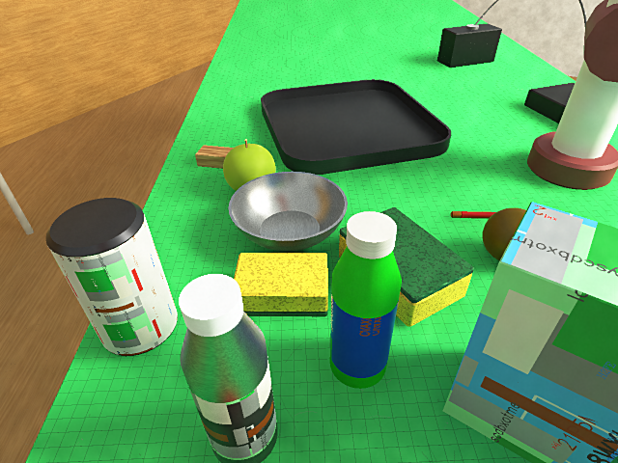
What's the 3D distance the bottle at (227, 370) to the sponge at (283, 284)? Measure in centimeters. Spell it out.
Sixteen centimetres.
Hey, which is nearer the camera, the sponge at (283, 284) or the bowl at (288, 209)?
The sponge.
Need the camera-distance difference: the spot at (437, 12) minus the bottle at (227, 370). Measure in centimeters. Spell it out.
One hundred eleven centimetres.
